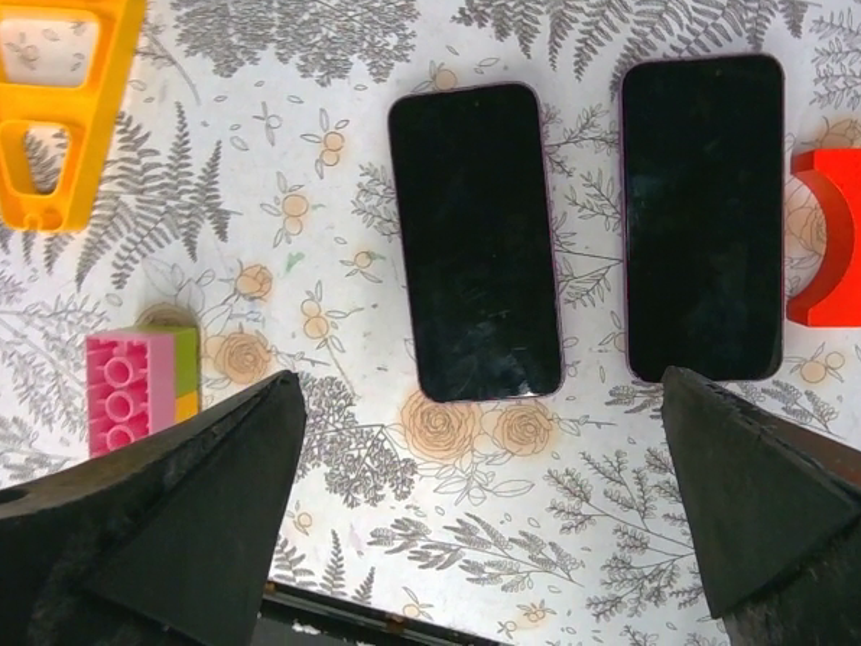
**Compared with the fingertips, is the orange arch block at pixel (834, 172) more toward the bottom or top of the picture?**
top

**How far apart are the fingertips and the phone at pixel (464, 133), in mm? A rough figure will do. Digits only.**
168

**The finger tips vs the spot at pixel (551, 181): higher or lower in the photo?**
lower

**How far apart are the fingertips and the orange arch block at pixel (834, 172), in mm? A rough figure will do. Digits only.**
197

